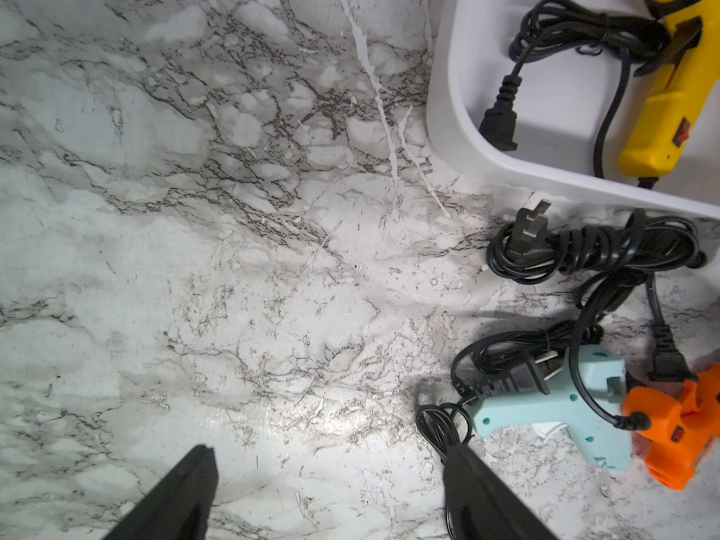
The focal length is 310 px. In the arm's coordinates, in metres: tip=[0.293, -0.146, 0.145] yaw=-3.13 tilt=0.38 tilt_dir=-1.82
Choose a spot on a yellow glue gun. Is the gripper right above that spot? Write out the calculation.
Yellow glue gun: pixel (693, 68)
Going straight down, the gripper lands at: (306, 335)
Error right in the picture ≈ 0.241 m
Error up in the picture ≈ 0.164 m
Picture right, in the arm's axes = (cos(yaw), sin(yaw)) = (cos(-3.13), sin(-3.13)) = (-1.000, -0.012)
Picture up, in the arm's axes = (-sin(yaw), cos(yaw)) = (0.012, -1.000)
Move = error right × picture right + error up × picture up = 0.241 × (-1.000, -0.012) + 0.164 × (0.012, -1.000) = (-0.239, -0.167) m
Goal = tip + move = (0.293, -0.146) + (-0.239, -0.167) = (0.054, -0.313) m
Length of the move = √((-0.239)² + (-0.167)²) = 0.292 m
Lined up (within 0.02 m)? 0.292 ≥ 0.02, so no
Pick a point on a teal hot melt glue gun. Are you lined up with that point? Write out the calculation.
Teal hot melt glue gun: pixel (604, 443)
Going straight down, the gripper lands at: (306, 335)
Error right in the picture ≈ 0.217 m
Error up in the picture ≈ -0.076 m
Picture right, in the arm's axes = (cos(yaw), sin(yaw)) = (cos(-3.13), sin(-3.13)) = (-1.000, -0.012)
Picture up, in the arm's axes = (-sin(yaw), cos(yaw)) = (0.012, -1.000)
Move = error right × picture right + error up × picture up = 0.217 × (-1.000, -0.012) + (-0.076) × (0.012, -1.000) = (-0.218, 0.073) m
Goal = tip + move = (0.293, -0.146) + (-0.218, 0.073) = (0.075, -0.073) m
Length of the move = √((-0.218)² + 0.073²) = 0.230 m
Lined up (within 0.02 m)? 0.230 ≥ 0.02, so no
